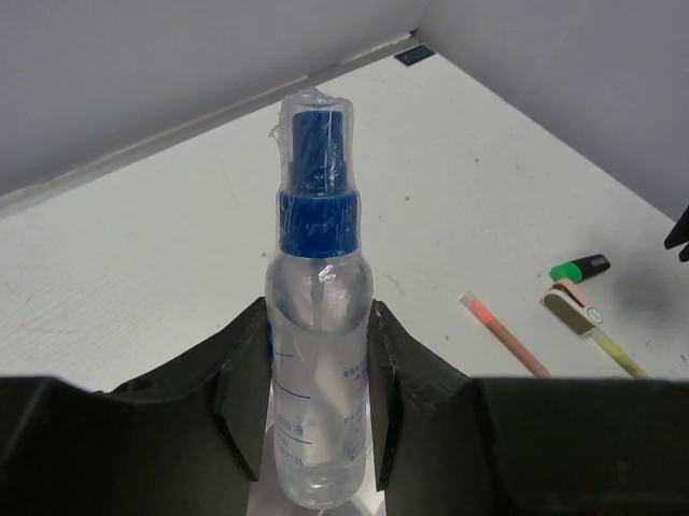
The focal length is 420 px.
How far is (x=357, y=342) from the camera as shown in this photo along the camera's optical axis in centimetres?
13.0

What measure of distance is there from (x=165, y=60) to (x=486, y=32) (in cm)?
61.8

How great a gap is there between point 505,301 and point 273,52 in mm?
425

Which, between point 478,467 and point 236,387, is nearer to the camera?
point 478,467

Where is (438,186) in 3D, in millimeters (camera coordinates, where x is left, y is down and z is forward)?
(-136, -101, 562)

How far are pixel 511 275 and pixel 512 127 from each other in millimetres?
331

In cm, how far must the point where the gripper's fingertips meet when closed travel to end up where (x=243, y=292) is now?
25.3

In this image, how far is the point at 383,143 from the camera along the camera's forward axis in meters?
0.581

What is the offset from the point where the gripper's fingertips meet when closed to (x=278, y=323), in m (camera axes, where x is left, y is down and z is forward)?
(0.012, 0.001, -0.024)

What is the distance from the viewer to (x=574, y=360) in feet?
1.507

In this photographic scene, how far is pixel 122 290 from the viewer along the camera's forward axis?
1.172 ft

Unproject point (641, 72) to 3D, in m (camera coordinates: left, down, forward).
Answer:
(-0.493, -0.307, 0.676)

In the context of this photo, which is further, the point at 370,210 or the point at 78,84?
the point at 370,210

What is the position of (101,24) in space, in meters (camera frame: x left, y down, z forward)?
(0.195, -0.199, 0.348)

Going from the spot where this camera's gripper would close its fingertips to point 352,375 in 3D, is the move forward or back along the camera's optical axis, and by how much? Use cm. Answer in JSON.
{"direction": "back", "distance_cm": 1.8}

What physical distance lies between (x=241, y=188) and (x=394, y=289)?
197 mm

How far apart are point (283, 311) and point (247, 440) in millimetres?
37

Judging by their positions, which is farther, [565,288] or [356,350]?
[565,288]

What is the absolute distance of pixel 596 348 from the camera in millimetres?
479

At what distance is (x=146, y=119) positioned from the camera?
1.524 ft

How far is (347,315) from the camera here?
0.122 meters

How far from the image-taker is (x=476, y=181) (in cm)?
59.4

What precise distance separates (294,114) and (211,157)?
0.395 meters

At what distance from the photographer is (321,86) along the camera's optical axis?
61.4 centimetres

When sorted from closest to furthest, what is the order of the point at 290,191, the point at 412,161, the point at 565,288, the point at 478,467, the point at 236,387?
the point at 478,467 < the point at 236,387 < the point at 290,191 < the point at 565,288 < the point at 412,161

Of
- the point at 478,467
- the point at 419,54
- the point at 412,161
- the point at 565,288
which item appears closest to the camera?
the point at 478,467

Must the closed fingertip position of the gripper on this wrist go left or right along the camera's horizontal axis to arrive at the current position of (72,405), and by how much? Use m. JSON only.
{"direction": "left", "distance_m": 0.020}
